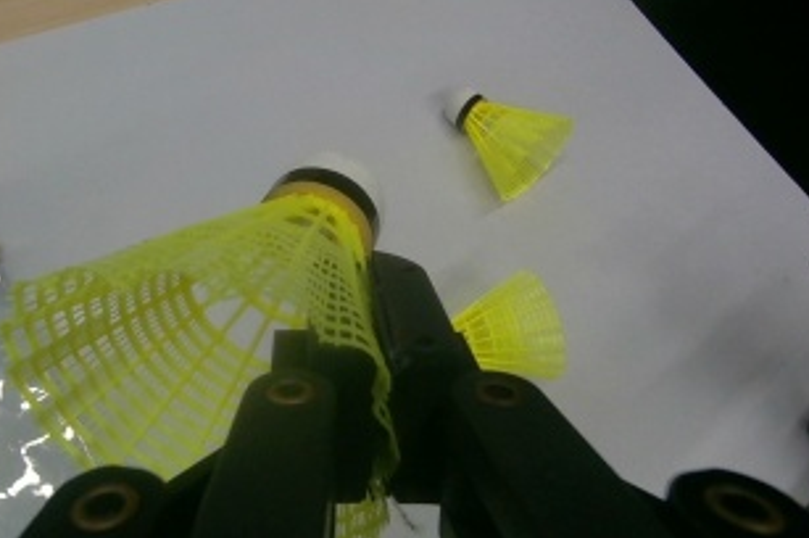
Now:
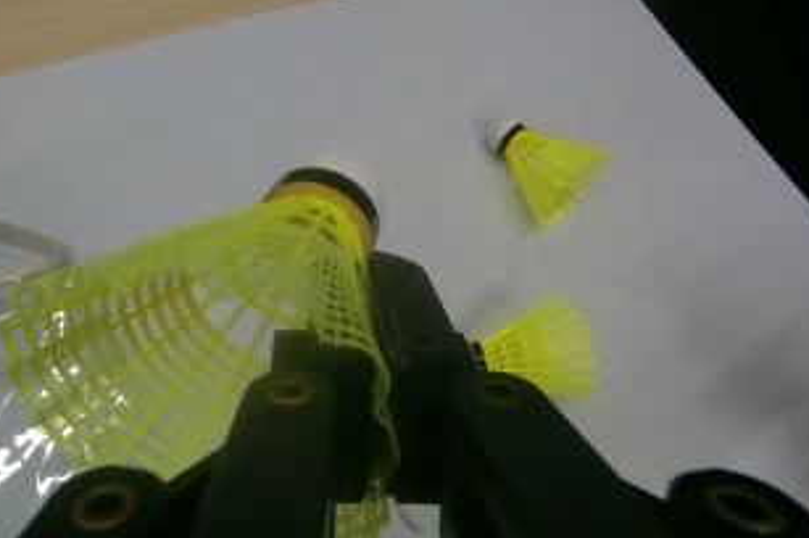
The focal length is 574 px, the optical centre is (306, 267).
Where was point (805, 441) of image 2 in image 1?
[783, 409]
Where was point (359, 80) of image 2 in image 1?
[309, 56]
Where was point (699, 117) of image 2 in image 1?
[664, 83]
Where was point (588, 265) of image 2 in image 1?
[556, 238]
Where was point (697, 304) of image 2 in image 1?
[669, 274]
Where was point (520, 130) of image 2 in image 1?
[478, 101]
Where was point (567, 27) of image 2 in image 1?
out of view
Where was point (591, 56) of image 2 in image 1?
[551, 24]
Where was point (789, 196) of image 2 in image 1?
[758, 160]
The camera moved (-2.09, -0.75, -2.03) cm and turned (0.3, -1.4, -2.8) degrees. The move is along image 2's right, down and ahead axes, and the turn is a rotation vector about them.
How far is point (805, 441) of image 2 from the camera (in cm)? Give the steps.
Same point in image 1: (783, 409)
Lens distortion: small
Corrected for the turn = (783, 409) rotated by (-0.3, 1.4, 2.8) degrees = (800, 439)
Disparity in x = 800 - 805 = -5 px, too small to triangulate
Depth by eye ~ 39.6 cm
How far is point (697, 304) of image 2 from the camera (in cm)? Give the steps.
Same point in image 1: (669, 274)
Lens distortion: small
Corrected for the turn = (669, 274) rotated by (-0.3, 1.4, 2.8) degrees = (688, 295)
Disparity in x = 688 - 697 = -9 px, too small to triangulate
Depth by eye ~ 41.8 cm
